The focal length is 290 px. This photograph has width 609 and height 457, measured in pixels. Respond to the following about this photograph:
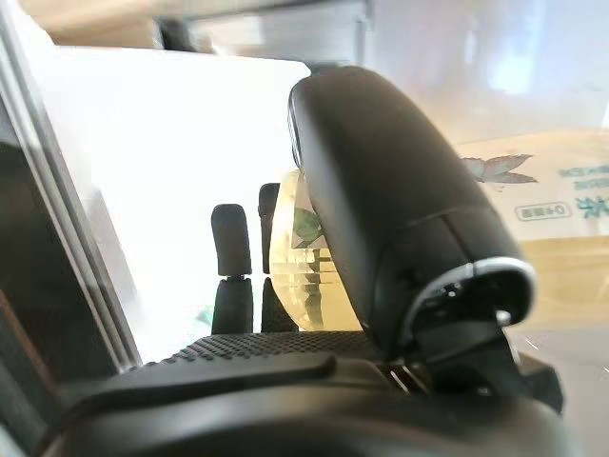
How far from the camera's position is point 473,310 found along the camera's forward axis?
52 millimetres

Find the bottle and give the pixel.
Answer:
[542,214]
